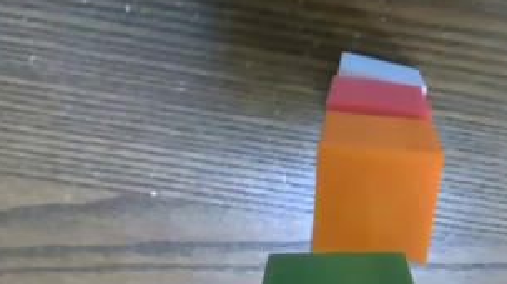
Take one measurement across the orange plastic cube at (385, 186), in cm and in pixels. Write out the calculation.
Physical span ≈ 2.6 cm
Opposite edges: (317, 180), (438, 191)
Apparent span = √((438 − 317)² + (191 − 180)²) = 121 px
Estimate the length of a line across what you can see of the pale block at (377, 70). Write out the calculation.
Physical span ≈ 2.7 cm
Opposite edges: (339, 62), (422, 80)
Apparent span = √((422 − 339)² + (80 − 62)²) = 85 px
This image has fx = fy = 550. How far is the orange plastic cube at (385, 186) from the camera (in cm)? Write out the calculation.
Depth = focal length × physical span / apparent span = 550 × 2.6 / 121 = 11.8 cm
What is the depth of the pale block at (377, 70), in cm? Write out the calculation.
Depth = focal length × physical span / apparent span = 550 × 2.7 / 85 = 17.5 cm
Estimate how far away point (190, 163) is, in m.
0.197
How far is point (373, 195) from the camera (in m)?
0.119
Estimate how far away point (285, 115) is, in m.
0.188
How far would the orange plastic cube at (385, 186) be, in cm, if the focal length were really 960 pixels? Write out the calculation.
Depth = focal length × physical span / apparent span = 960 × 2.6 / 121 = 20.6 cm
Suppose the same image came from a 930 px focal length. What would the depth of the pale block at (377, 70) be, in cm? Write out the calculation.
Depth = focal length × physical span / apparent span = 930 × 2.7 / 85 = 29.5 cm
